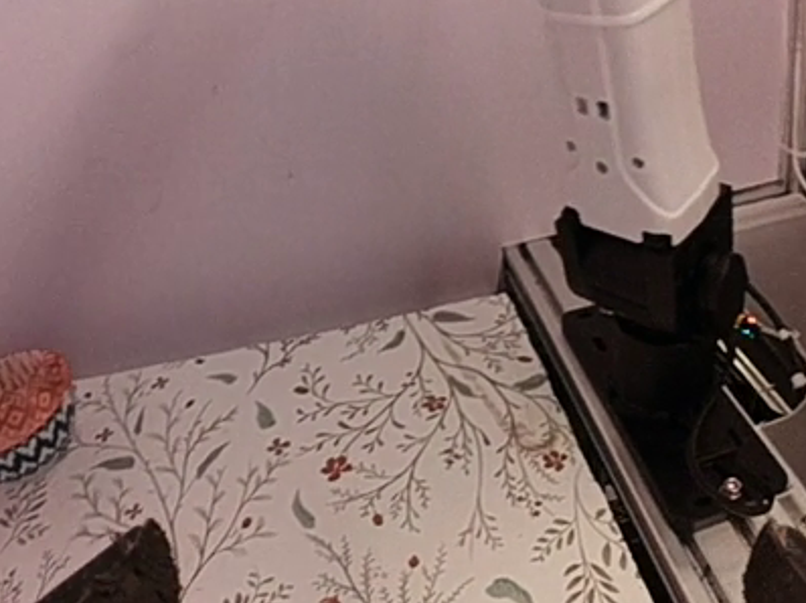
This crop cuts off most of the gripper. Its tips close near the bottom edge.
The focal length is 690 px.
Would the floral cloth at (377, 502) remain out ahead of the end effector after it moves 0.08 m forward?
yes

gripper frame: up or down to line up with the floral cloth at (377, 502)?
down

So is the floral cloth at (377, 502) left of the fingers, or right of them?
left

